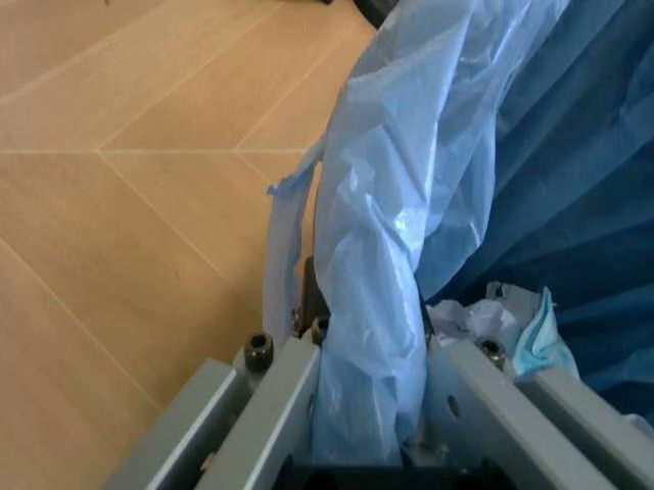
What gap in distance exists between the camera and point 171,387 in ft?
1.276

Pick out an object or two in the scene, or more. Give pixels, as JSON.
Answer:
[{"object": "crinkly blue bag", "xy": [389, 234]}]

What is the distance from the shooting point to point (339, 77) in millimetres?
695

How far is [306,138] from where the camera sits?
602 mm
